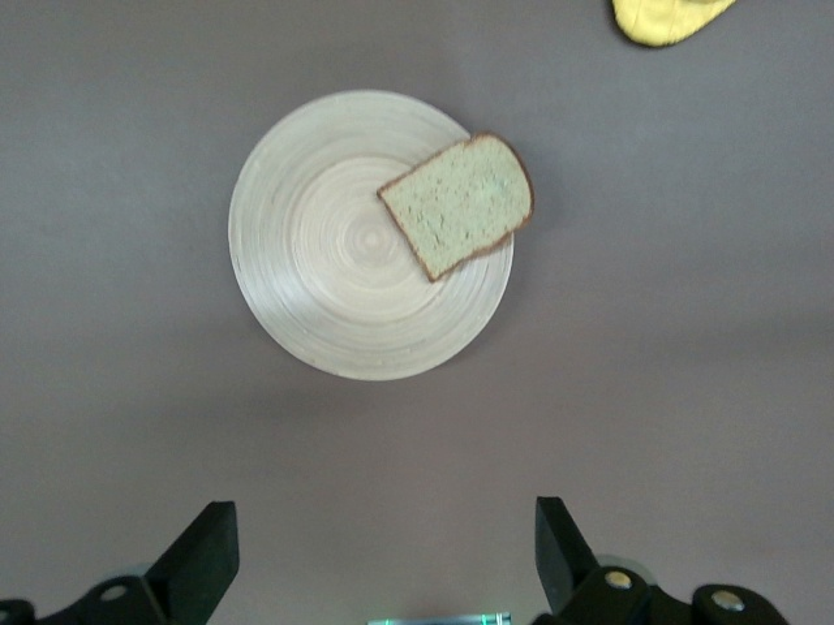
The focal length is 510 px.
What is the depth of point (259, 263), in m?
0.551
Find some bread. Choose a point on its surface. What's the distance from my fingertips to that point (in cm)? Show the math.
Where the fingertips would meet: at (389, 508), depth ≈ 16.4 cm
Bread: at (459, 205), depth ≈ 50.9 cm
Ahead = object depth - fingertip depth = 50.9 - 16.4 = 34.5 cm
Right of the fingertips ≈ 4.9 cm
Down from the fingertips ≈ -17.6 cm
Distance = √(ahead² + right² + down²) = √(34.5² + 4.9² + (-17.6)²) = 39.0 cm
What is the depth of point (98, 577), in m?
0.672
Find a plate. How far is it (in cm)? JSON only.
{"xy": [326, 274], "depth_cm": 56.8}
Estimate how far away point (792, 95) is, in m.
0.510
